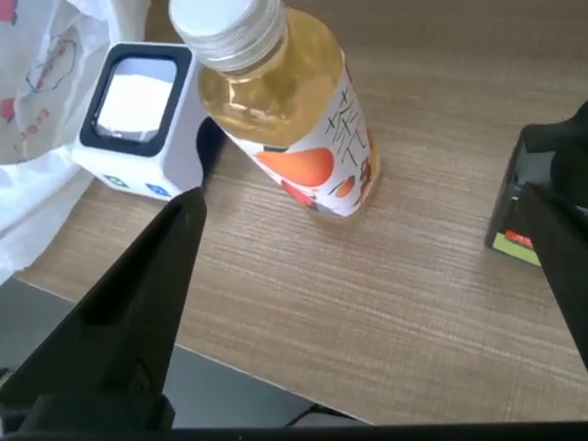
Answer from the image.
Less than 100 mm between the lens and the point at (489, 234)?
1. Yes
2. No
2
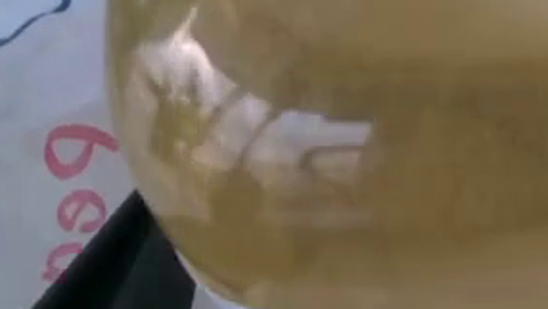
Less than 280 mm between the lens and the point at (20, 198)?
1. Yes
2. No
1
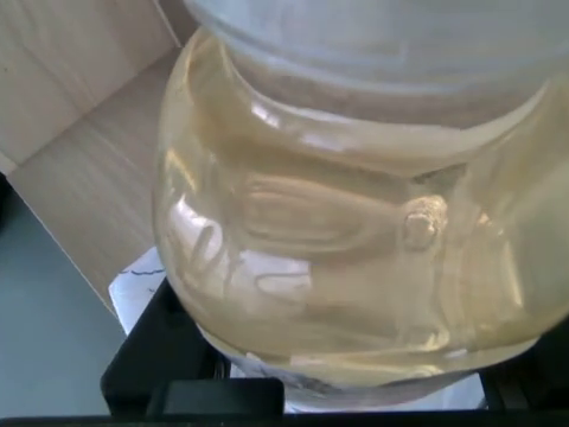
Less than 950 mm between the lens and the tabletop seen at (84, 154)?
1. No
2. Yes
2
